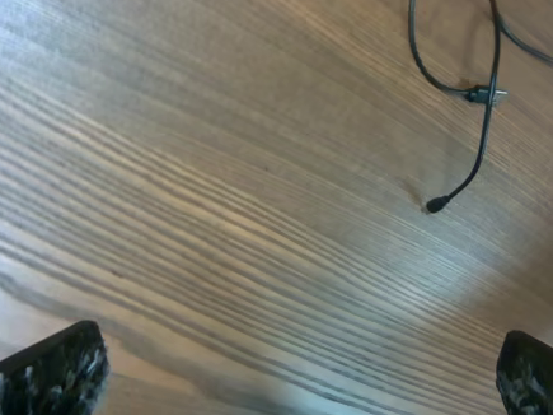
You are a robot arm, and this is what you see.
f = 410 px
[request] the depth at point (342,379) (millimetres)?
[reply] It's about 345 millimetres away.
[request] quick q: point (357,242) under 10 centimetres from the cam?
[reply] No
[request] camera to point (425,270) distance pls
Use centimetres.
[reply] It's roughly 34.6 centimetres from the lens.
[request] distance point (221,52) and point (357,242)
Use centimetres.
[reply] Somewhere around 17.1 centimetres.
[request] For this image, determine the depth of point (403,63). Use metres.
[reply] Looks like 0.305 metres.
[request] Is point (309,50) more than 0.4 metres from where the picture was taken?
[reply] No
